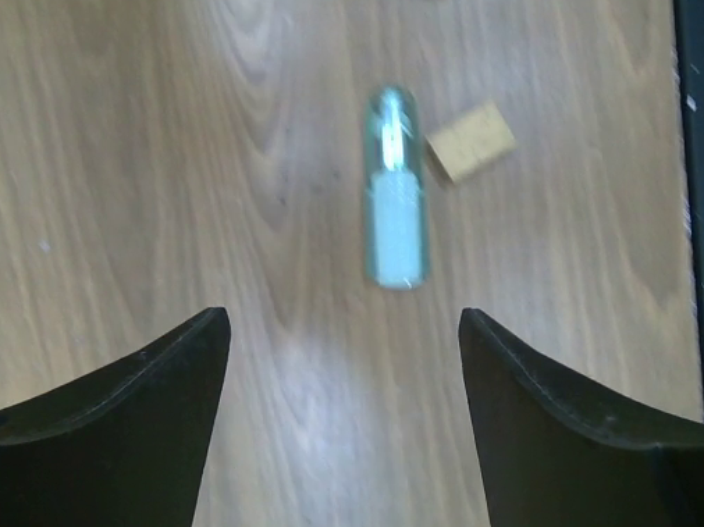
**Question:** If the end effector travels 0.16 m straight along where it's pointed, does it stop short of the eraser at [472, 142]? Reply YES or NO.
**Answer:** NO.

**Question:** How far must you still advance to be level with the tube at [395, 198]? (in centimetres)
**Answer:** Looks like 8.5 cm.

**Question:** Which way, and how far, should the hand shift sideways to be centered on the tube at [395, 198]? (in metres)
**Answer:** I'd say 0.019 m right.

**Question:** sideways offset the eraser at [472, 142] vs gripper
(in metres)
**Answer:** Close to 0.052 m right.

